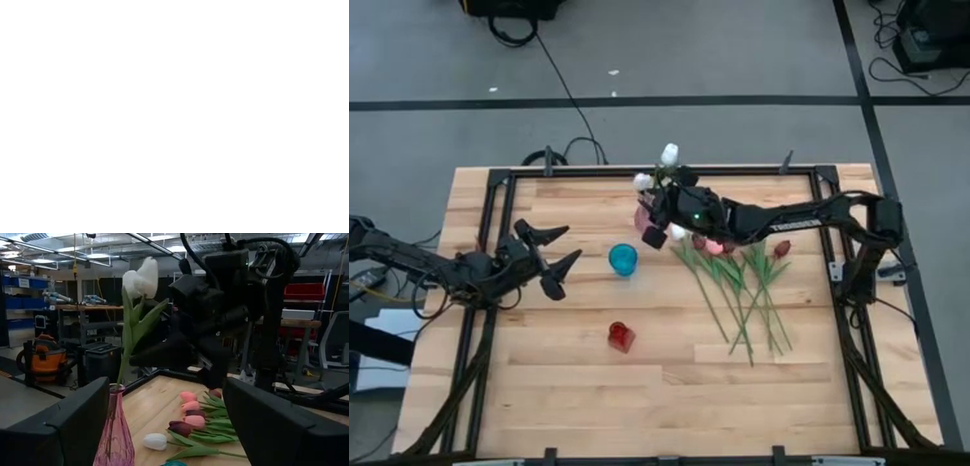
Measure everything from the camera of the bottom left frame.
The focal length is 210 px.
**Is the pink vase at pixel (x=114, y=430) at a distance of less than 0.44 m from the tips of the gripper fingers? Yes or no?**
yes

